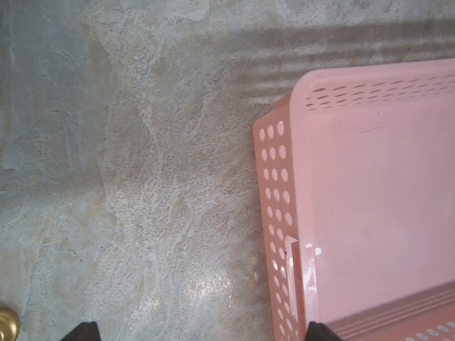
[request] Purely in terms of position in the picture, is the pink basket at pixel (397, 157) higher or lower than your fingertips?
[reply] Higher.
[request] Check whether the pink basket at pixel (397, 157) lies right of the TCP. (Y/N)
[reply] Y.
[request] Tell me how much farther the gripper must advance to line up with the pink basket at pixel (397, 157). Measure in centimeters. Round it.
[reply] Approximately 17 cm.
